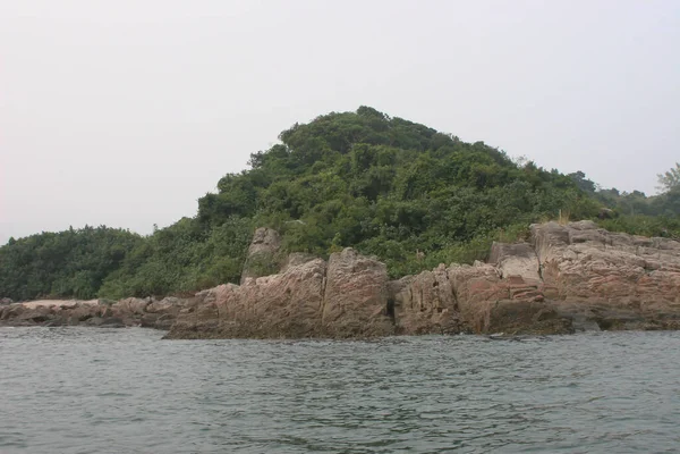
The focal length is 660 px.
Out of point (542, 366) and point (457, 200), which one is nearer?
point (542, 366)

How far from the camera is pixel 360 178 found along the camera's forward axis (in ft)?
138

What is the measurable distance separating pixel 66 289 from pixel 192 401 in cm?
3803

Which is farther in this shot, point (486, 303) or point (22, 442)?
point (486, 303)

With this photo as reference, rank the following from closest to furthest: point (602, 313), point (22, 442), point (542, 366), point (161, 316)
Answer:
point (22, 442)
point (542, 366)
point (602, 313)
point (161, 316)

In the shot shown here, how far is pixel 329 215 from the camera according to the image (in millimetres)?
36156

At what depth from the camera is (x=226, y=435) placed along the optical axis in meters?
10.4

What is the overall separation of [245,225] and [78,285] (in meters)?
15.4

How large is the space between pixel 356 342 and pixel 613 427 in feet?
40.1

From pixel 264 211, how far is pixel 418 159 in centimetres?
984

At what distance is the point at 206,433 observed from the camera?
10586 mm

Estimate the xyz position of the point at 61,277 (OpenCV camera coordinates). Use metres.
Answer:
(-20.31, 3.68, 48.38)

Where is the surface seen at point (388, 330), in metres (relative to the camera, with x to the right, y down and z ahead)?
(1.68, 3.62, 23.12)

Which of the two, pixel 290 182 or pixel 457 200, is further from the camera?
pixel 290 182

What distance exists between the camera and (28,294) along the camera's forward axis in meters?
48.7

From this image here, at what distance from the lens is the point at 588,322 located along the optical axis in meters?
21.8

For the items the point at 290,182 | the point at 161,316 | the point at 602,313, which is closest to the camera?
the point at 602,313

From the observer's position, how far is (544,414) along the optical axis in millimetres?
10922

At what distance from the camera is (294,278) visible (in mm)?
24891

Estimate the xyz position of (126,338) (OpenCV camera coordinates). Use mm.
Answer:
(-8289, 4332, 25719)

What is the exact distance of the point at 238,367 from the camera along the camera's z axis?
17047 millimetres

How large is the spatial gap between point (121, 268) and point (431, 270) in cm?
2670

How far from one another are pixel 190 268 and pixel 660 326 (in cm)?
2648
